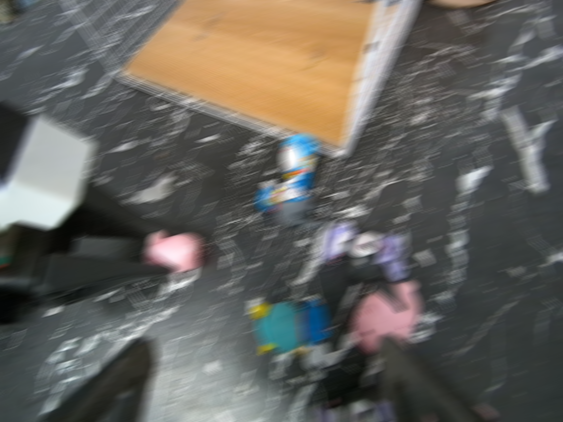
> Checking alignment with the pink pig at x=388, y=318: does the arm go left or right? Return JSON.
{"value": "right"}
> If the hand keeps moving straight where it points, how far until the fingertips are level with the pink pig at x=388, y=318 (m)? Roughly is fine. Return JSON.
{"value_m": 0.04}
